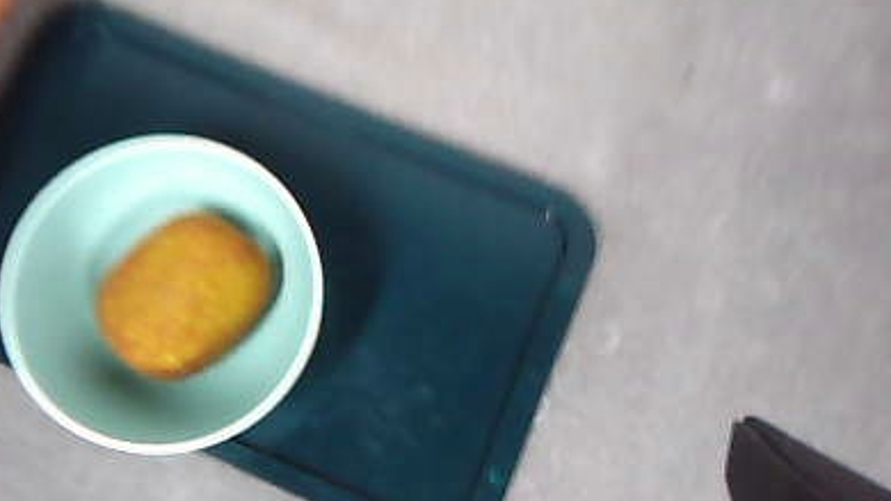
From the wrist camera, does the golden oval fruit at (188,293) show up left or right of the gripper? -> left
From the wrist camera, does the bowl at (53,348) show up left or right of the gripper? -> left
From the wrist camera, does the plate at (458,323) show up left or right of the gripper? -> right
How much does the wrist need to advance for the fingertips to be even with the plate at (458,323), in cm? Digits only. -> 28.7
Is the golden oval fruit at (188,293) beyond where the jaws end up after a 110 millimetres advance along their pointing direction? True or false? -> true
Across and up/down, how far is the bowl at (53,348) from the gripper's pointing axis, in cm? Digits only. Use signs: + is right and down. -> (-11.5, 12.3)
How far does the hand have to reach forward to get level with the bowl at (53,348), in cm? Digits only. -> 24.7
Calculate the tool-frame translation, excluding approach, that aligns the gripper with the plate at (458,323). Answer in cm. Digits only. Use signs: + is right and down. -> (4.6, 13.4)
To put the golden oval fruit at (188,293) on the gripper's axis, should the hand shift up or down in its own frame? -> down
